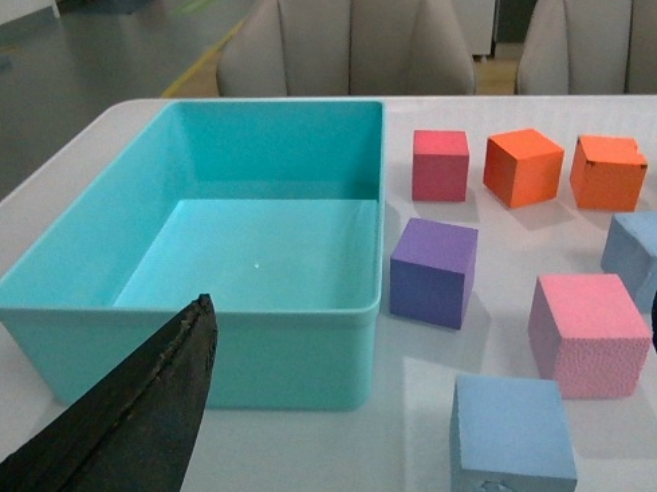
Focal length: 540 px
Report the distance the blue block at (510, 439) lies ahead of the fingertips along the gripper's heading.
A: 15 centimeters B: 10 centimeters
B
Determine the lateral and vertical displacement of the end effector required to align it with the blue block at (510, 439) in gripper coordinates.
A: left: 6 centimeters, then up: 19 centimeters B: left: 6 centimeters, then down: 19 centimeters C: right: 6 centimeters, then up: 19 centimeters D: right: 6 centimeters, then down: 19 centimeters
D
